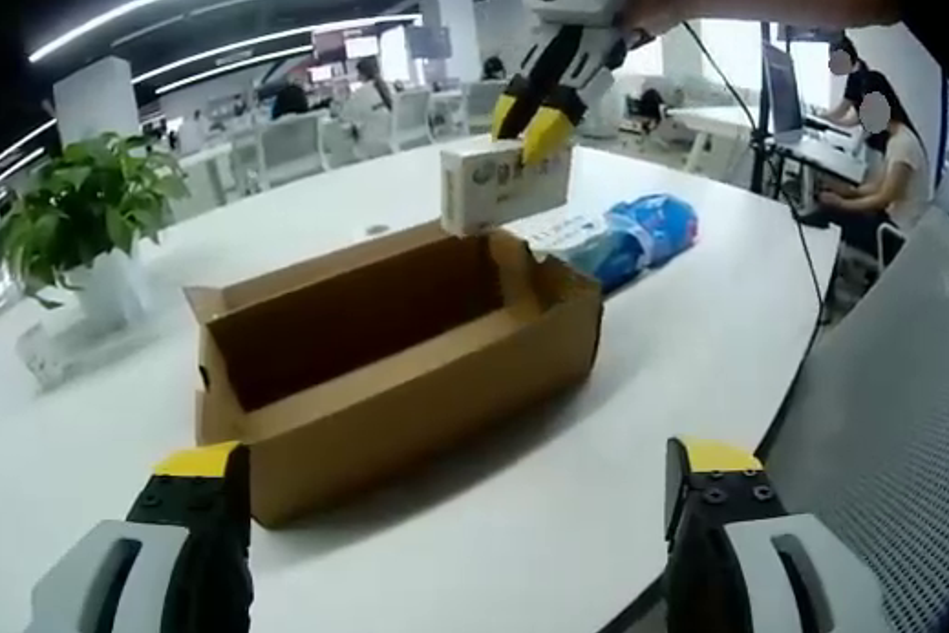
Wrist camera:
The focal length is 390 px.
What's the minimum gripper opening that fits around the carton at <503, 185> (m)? 0.062 meters
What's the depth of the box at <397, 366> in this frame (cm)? 34.8 centimeters
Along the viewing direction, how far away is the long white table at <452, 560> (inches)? 7.4 inches
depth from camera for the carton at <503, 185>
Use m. 0.276 meters
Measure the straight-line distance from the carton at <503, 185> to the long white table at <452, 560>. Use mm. 256 millimeters
